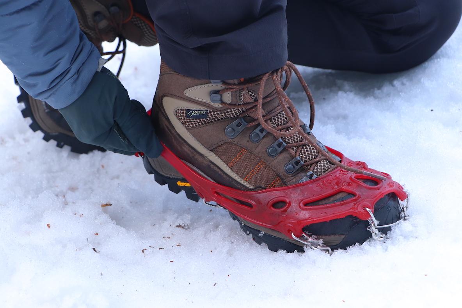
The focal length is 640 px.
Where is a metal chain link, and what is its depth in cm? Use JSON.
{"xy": [376, 222], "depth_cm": 61.2}
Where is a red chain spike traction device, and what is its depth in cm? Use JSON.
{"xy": [301, 199], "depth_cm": 62.9}
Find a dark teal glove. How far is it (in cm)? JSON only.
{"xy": [111, 118], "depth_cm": 65.4}
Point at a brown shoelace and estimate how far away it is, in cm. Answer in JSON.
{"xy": [288, 112], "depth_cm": 64.4}
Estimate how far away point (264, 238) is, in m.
0.648
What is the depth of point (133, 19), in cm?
84.9
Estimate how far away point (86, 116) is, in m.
0.640
